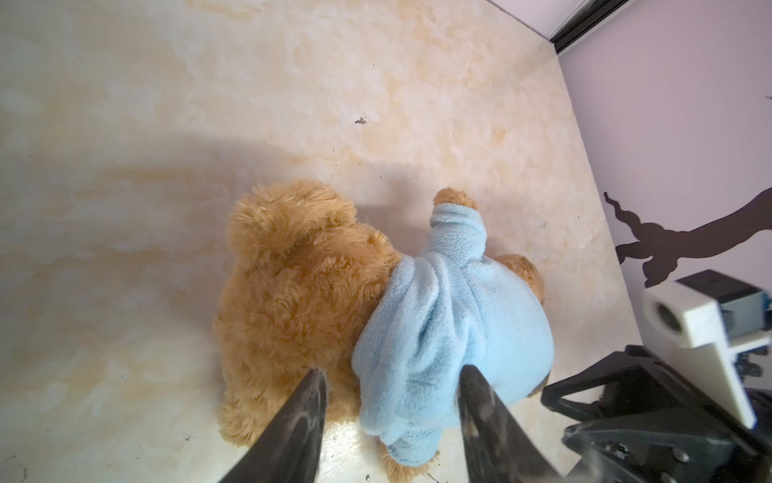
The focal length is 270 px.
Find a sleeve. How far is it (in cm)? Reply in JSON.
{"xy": [456, 234], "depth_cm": 17.3}
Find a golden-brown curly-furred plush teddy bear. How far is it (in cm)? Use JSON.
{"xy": [315, 267], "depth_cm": 12.5}
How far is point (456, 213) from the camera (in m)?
0.18
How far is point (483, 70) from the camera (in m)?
0.44
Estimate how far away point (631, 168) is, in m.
0.60
